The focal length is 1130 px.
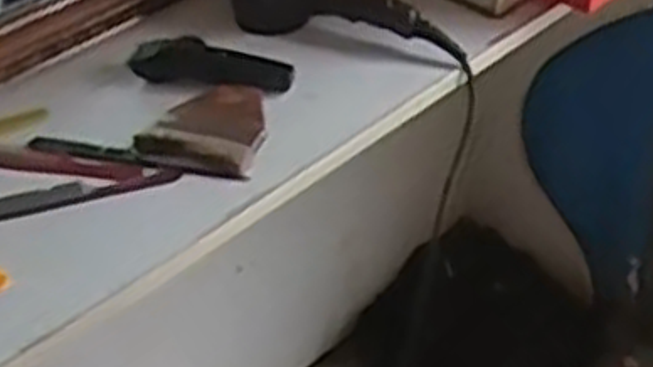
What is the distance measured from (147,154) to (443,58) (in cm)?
30.5

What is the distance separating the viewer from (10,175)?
3.356 feet

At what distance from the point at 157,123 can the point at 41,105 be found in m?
0.115

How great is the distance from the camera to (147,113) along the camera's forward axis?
1.107 metres

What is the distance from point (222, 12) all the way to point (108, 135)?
0.683 feet

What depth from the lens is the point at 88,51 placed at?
46.01 inches

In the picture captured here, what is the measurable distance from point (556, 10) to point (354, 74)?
283 millimetres

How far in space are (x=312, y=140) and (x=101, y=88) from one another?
22.5cm

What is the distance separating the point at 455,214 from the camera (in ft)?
6.142

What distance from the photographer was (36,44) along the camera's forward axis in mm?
1142

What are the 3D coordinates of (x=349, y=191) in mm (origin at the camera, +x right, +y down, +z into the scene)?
(25, 8, 1249)

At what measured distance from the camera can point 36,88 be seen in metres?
1.164

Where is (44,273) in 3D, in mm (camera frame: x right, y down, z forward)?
(-231, 74, 929)

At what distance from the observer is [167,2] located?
3.998ft

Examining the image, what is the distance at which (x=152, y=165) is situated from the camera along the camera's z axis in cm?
104.1

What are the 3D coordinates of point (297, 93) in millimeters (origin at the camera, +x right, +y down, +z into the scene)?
(-29, -87, 1102)

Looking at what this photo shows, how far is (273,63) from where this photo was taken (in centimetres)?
113.6
